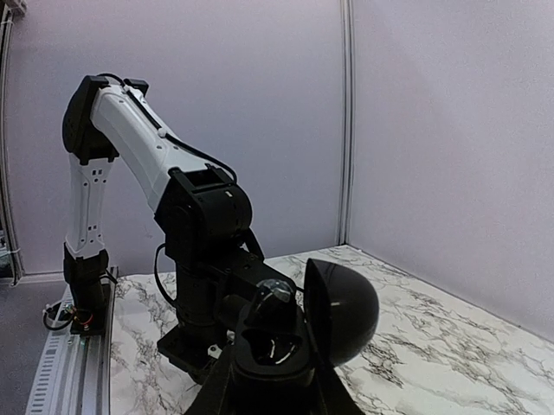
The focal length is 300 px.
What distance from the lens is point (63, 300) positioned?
533 mm

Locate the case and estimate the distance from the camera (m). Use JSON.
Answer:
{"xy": [349, 311], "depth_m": 0.071}

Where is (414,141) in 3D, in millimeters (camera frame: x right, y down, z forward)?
(388, -172, 724)

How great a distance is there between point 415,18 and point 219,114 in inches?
24.26

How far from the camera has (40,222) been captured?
2.019 ft

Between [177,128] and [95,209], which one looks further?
[177,128]

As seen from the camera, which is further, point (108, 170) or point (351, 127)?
point (351, 127)

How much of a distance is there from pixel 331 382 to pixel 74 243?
0.52 metres

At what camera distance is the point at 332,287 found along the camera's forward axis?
0.08m

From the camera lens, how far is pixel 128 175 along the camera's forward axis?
0.71 metres

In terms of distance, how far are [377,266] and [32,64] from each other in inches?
42.21

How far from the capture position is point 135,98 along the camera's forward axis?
0.32 meters

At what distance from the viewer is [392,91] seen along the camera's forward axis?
772mm

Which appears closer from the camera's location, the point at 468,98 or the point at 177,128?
the point at 468,98

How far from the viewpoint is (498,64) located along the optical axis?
1.512ft

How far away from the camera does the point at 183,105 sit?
735mm

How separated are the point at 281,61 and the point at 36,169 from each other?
2.468 ft

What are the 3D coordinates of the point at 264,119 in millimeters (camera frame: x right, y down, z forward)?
(-15, -248, 841)
